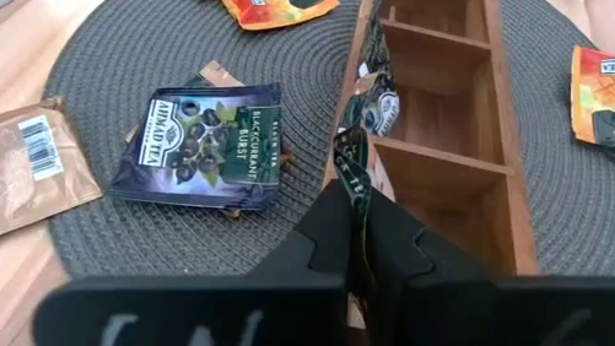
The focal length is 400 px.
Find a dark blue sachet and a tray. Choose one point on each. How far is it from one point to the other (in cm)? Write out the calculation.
Dark blue sachet: pixel (203, 144), depth ≈ 18.9 cm
Tray: pixel (468, 115), depth ≈ 21.6 cm
Difference across the image ≈ 13.8 cm
Depth difference = 21.6 - 18.9 = 2.7 cm
Total distance = √(difference across the image² + depth difference²) = √(13.8² + 2.7²) = 14.1 cm
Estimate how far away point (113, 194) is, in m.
0.176
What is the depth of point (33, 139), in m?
0.185
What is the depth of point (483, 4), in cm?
23.1
